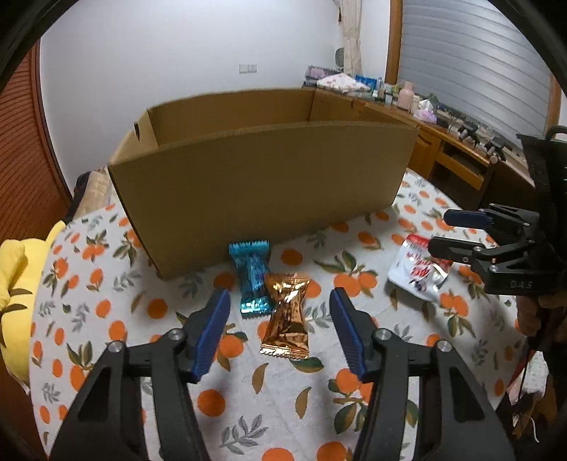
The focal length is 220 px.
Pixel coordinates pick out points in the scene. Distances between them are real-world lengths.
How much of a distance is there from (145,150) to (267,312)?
8.31 inches

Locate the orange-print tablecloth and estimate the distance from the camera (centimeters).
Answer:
(247, 400), 11.6 centimeters

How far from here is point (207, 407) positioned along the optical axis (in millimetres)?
109

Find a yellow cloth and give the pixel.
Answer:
[13,277]

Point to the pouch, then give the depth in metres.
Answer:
(419, 266), 0.187 metres

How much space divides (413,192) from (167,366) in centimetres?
39.0

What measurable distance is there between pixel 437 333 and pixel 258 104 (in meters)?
0.40

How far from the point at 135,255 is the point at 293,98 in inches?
13.94

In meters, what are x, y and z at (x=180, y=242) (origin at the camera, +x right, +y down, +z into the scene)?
(-0.081, 0.005, 0.161)

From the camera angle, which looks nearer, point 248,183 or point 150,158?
point 150,158

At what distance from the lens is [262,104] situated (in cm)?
32.5

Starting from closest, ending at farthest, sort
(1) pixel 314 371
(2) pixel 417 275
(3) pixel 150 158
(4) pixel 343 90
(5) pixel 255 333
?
(3) pixel 150 158 → (1) pixel 314 371 → (5) pixel 255 333 → (2) pixel 417 275 → (4) pixel 343 90

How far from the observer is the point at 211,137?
118 millimetres

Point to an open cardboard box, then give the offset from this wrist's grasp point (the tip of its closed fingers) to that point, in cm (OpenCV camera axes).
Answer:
[262, 177], offset (-1.4, -7.8, 2.5)

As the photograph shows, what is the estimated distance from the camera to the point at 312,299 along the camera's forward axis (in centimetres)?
17.9

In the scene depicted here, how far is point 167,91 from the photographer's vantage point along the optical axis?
4.440 ft

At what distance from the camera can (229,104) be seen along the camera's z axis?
30.1 centimetres

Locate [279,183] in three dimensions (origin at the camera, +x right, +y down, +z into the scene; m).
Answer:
(-0.002, -0.040, 0.167)

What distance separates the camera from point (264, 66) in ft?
5.20

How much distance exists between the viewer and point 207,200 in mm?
147

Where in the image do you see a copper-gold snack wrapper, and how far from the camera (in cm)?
(287, 315), 15.4 cm

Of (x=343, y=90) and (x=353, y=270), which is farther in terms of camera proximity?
(x=343, y=90)

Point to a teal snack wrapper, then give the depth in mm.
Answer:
[252, 277], 175 mm
